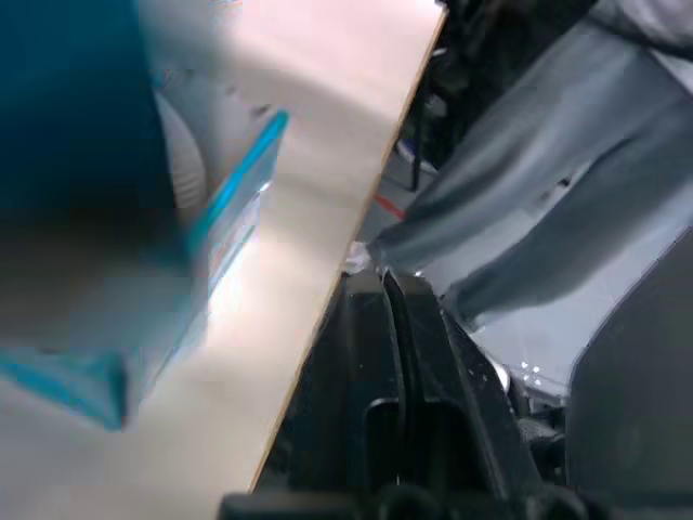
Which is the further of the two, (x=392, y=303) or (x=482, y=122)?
(x=482, y=122)

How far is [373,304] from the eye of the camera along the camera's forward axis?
0.075 m

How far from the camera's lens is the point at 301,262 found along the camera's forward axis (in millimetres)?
250

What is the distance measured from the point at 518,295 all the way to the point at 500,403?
3.116 ft

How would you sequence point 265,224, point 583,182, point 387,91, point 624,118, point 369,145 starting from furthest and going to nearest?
1. point 583,182
2. point 624,118
3. point 387,91
4. point 369,145
5. point 265,224

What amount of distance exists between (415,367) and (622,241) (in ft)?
2.827

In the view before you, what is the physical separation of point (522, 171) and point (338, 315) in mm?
799

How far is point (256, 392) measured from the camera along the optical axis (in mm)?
196

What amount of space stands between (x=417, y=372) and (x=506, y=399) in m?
0.014

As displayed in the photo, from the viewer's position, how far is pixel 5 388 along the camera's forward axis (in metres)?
0.161

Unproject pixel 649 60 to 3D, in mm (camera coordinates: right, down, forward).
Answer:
(439, -290, 610)

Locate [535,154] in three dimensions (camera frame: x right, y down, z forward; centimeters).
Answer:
(33.6, -18.8, 75.3)

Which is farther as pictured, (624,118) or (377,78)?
(624,118)

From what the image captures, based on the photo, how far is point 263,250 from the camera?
24.5 centimetres

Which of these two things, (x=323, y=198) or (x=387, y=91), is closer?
(x=323, y=198)

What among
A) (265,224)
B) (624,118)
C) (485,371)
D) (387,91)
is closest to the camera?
(485,371)

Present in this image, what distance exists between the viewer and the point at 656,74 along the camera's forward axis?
0.616m

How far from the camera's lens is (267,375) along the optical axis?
0.203 meters

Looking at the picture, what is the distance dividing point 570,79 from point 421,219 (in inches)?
16.38

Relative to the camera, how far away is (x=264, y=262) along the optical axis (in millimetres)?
240

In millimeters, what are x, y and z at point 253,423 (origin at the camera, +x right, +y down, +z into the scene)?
(-41, 73, 189)

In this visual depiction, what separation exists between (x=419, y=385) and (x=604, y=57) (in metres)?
0.750

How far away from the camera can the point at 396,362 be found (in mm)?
66
